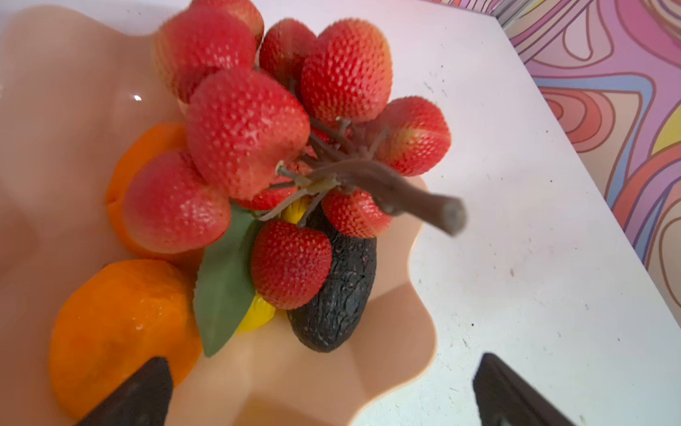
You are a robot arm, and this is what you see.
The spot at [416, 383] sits 25.2 centimeters from the camera.
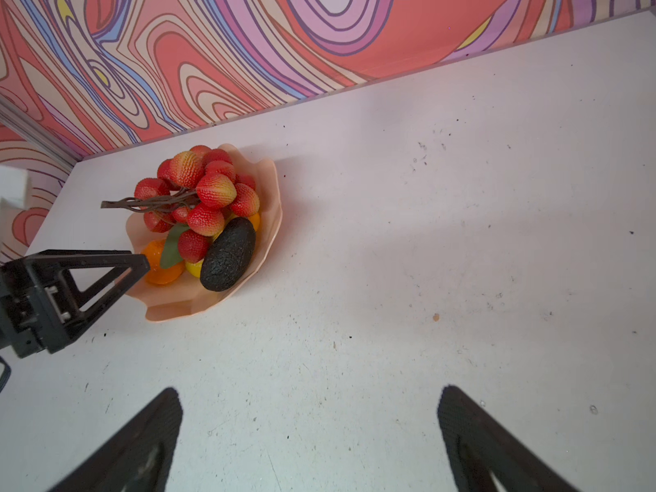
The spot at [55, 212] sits 59.2 centimeters from the camera.
